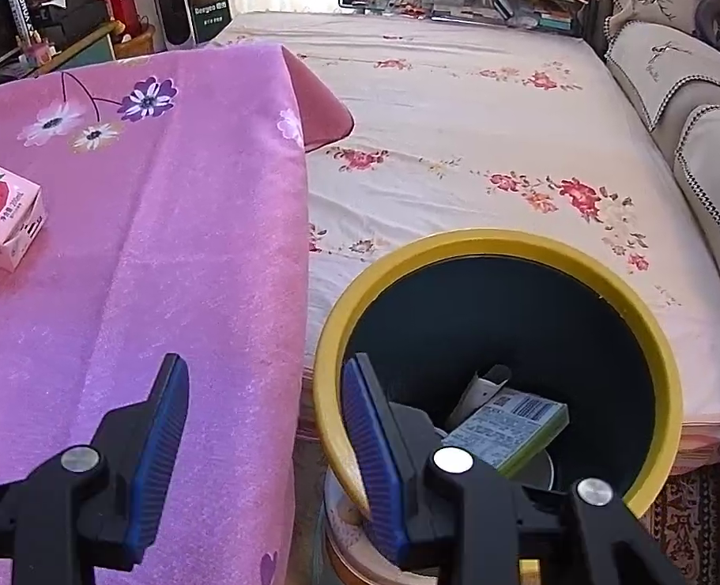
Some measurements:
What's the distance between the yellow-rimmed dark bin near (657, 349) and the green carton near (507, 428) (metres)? 0.14 m
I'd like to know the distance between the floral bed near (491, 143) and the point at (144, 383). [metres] 1.27 m
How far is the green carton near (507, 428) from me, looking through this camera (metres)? 0.38 m
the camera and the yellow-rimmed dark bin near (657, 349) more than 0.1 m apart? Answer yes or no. yes
